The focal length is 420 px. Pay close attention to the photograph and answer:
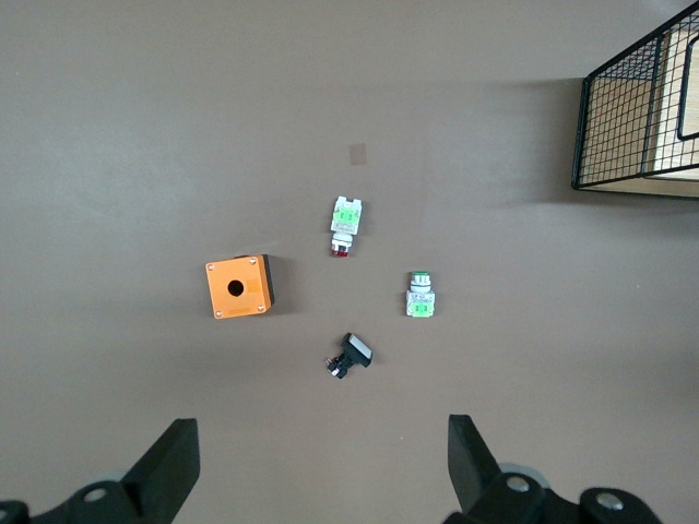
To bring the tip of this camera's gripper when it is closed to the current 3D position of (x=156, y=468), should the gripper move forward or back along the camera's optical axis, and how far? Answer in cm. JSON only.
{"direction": "back", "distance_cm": 4.7}

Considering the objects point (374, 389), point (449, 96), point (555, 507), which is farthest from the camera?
point (374, 389)

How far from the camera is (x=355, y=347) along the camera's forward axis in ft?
1.99

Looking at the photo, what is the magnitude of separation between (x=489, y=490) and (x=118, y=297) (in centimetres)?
65.6

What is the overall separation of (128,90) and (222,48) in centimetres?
14.9

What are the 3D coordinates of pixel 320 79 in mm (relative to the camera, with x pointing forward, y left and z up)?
(600, 46, 267)

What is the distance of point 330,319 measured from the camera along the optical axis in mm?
633

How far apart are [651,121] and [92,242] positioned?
742mm

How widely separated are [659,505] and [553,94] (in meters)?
0.65

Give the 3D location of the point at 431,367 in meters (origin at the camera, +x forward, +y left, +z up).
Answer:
(0.638, -0.119, -0.152)

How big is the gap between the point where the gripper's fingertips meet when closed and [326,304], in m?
0.47

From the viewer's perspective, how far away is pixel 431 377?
64.0cm

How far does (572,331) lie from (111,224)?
2.313ft

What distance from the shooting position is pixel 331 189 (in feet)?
2.02

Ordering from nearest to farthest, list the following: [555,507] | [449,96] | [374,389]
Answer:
1. [555,507]
2. [449,96]
3. [374,389]

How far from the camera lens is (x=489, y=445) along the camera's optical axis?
0.65 metres

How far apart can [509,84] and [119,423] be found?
30.50 inches

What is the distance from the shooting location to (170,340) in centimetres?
64.0

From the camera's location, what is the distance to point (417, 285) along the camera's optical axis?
0.60 metres

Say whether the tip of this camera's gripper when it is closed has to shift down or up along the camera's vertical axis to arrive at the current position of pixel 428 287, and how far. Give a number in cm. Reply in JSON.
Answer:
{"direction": "up", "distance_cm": 3.2}

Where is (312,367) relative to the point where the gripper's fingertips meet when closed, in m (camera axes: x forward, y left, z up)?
(0.477, 0.050, -0.090)

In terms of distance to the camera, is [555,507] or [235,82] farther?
[235,82]

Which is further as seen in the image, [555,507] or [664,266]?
[664,266]

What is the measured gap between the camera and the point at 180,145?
2.007 feet

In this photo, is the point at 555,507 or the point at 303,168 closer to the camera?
the point at 555,507

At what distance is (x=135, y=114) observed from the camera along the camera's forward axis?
608 mm

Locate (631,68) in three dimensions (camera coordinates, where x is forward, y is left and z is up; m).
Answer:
(0.558, -0.371, 0.264)
